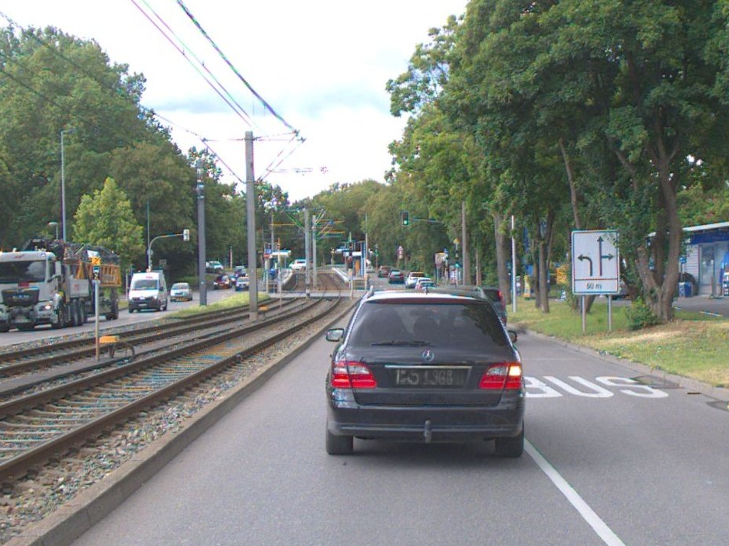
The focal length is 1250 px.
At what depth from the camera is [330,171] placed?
173ft

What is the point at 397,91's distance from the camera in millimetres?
66281

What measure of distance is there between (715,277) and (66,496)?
70215 millimetres

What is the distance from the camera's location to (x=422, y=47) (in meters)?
67.8

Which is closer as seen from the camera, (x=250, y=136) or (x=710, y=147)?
(x=710, y=147)

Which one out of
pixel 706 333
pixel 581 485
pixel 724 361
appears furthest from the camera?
pixel 706 333

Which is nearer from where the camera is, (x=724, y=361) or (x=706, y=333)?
(x=724, y=361)

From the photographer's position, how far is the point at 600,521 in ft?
26.8

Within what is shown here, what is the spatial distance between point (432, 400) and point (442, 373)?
225 millimetres

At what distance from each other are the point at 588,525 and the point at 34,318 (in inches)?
1758

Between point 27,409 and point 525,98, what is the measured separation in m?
17.3

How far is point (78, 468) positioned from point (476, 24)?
22.9m

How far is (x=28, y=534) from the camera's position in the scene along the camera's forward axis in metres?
7.23

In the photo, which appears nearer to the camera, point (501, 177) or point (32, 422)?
point (32, 422)

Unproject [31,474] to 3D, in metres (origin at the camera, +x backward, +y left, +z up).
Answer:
(-9.81, 2.58, -1.49)

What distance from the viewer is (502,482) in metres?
9.86

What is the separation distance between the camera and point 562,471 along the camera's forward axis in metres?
10.4

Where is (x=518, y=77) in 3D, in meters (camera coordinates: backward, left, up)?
(-29.13, -3.59, 4.35)

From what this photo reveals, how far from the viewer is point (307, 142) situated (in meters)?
52.8

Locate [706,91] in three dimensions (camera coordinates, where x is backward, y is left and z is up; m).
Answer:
(-29.10, -8.01, 4.07)

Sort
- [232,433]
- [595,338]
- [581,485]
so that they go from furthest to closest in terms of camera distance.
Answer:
[595,338] → [232,433] → [581,485]

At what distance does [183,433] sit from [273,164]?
40444mm

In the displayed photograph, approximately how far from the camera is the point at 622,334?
103ft
